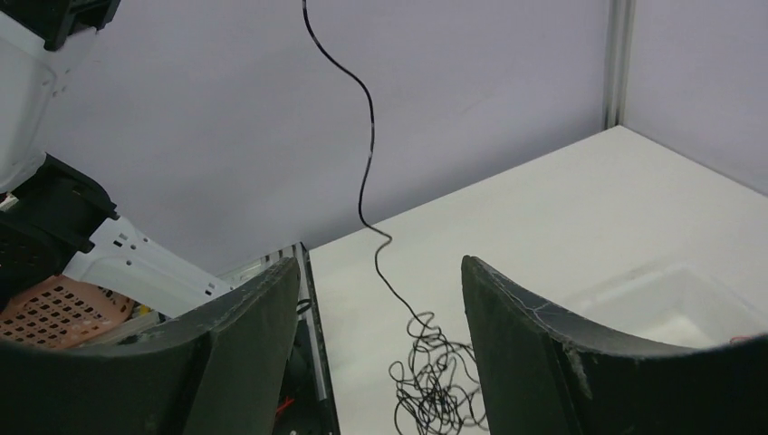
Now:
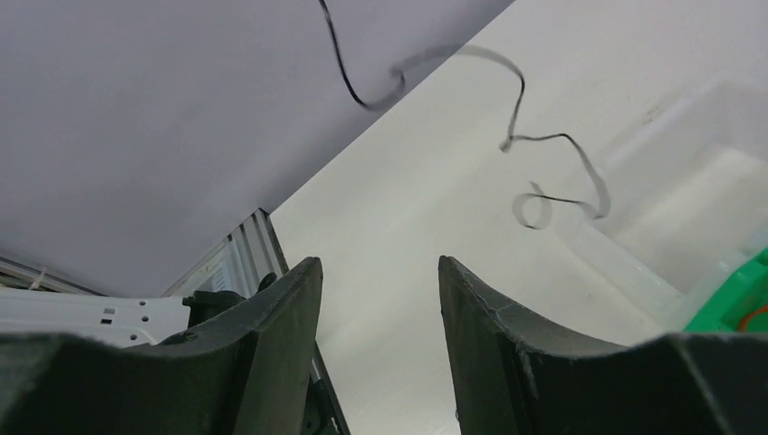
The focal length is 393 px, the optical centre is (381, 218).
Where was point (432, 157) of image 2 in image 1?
[461, 247]
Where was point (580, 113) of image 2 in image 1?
[582, 250]
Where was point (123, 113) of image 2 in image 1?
[235, 138]
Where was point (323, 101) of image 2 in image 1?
[384, 175]
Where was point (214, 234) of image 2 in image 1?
[254, 250]
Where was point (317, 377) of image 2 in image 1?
[323, 396]
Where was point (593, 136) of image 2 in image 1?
[589, 270]
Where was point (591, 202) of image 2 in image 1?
hidden
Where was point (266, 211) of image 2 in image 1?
[306, 247]
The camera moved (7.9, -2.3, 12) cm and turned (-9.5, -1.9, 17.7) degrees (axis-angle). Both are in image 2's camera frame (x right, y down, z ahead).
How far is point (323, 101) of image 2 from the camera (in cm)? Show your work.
Same point in image 1: (384, 175)
Lens distortion: small
Corrected for the turn = (384, 175) rotated by (9.5, 1.9, -17.7) degrees = (373, 107)
Parallax in x = 373 - 323 = 50 px
Pixels from centre = 373 - 381 = -8 px
Depth = (focal length * move right - pixels from centre * move ahead) / parallax = (393 * 7.9 - (-8) * 12) / 50 = (3104.7 - (-96)) / 50 = 3200.7 / 50 = 64.0 cm
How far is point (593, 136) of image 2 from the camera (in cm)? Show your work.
Same point in image 1: (589, 270)
Lens distortion: small
Corrected for the turn = (589, 270) rotated by (9.5, 1.9, -17.7) degrees = (603, 137)
Parallax in x = 603 - 593 = 10 px
Pixels from centre = 603 - 381 = 222 px
Depth = (focal length * move right - pixels from centre * move ahead) / parallax = (393 * 7.9 - 222 * 12) / 10 = (3104.7 - 2664) / 10 = 440.7 / 10 = 44.1 cm
